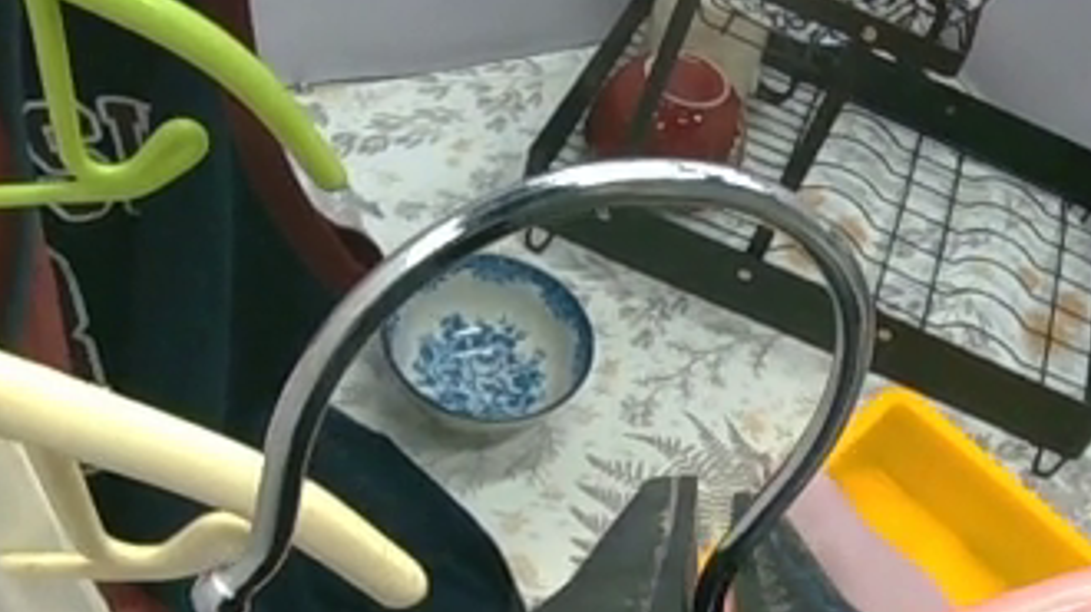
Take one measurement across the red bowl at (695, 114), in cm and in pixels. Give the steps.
Real span: about 9.9 cm
Edge pixels: (598, 102), (743, 111)
Span in pixels = sqrt((743 - 598)^2 + (111 - 102)^2) = 145 px
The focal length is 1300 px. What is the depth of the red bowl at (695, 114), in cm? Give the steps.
Distance from the camera = focal length * real span / span in pixels = 1300 * 9.9 / 145 = 88.8 cm
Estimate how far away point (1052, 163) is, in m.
1.022
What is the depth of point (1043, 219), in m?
1.011
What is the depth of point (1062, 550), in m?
0.756
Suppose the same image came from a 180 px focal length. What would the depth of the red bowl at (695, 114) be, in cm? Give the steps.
Distance from the camera = focal length * real span / span in pixels = 180 * 9.9 / 145 = 12.3 cm
